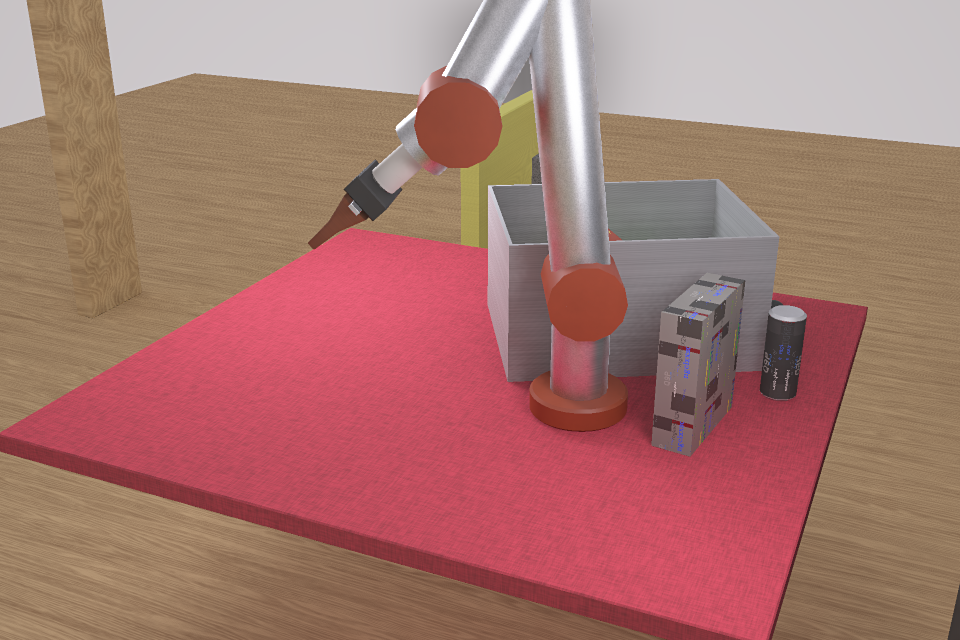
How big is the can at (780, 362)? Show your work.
Actual size ≈ 14.1 cm
Edges: (776, 400), (788, 306)
Size in the image = √((788 − 776)² + (400 − 306)²) = 95 px
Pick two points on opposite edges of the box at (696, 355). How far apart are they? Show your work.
Actual size ≈ 25.0 cm
Edges: (686, 455), (705, 274)
Size in the image = √((705 − 686)² + (455 − 274)²) = 182 px
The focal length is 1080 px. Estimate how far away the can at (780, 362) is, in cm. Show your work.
Distance from the camera = focal length × actual size ÷ size in the image = 1080 × 14.1 ÷ 95 = 160.3 cm
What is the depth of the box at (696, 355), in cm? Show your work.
Distance from the camera = focal length × actual size ÷ size in the image = 1080 × 25.0 ÷ 182 = 148.4 cm
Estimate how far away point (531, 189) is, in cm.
182.7
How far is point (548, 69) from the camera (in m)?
1.327
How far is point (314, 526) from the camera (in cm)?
130.5
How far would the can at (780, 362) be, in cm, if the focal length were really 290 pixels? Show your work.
Distance from the camera = focal length × actual size ÷ size in the image = 290 × 14.1 ÷ 95 = 43.0 cm
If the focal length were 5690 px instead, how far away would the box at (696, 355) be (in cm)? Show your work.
Distance from the camera = focal length × actual size ÷ size in the image = 5690 × 25.0 ÷ 182 = 781.6 cm
